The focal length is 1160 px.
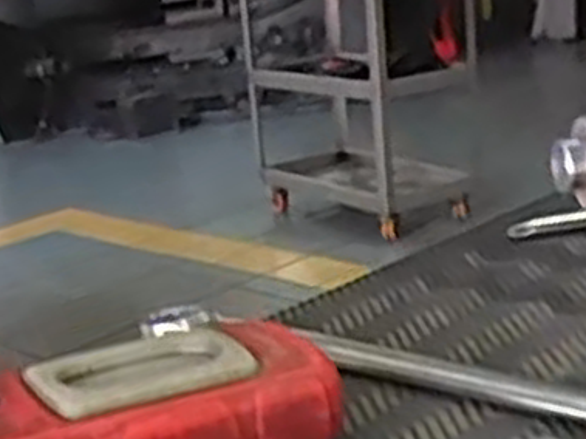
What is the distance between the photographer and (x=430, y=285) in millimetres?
438

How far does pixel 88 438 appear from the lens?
0.263 metres

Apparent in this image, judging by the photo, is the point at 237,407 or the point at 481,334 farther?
the point at 481,334

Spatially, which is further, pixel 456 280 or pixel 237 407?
pixel 456 280

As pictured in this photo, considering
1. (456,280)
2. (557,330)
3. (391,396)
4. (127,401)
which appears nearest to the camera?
(127,401)

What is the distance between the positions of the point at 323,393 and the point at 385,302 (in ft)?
0.449

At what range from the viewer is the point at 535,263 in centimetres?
45.1

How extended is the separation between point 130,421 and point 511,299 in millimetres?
190

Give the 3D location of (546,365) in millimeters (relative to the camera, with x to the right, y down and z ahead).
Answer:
(78, 45, 364)

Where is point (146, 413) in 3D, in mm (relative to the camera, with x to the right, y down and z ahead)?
(-35, 46, 272)

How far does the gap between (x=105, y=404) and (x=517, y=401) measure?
124 mm

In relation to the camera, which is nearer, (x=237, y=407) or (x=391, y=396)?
(x=237, y=407)

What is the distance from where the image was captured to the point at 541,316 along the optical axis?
0.401m

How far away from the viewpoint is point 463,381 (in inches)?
13.65

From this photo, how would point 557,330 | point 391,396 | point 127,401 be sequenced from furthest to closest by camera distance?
point 557,330, point 391,396, point 127,401

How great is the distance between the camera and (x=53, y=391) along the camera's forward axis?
0.908 ft

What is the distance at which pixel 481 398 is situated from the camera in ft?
1.108

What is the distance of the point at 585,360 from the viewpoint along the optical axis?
14.45 inches

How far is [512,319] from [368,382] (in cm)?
7.3

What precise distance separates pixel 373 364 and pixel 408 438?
0.043 meters

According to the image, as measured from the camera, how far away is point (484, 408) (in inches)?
13.11

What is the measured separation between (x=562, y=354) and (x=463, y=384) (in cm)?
4.5

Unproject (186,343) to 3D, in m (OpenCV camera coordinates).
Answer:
(-0.028, 0.033, 0.307)
